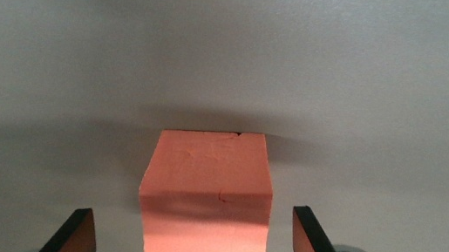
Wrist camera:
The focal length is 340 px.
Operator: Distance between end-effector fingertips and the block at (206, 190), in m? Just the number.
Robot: 0.021
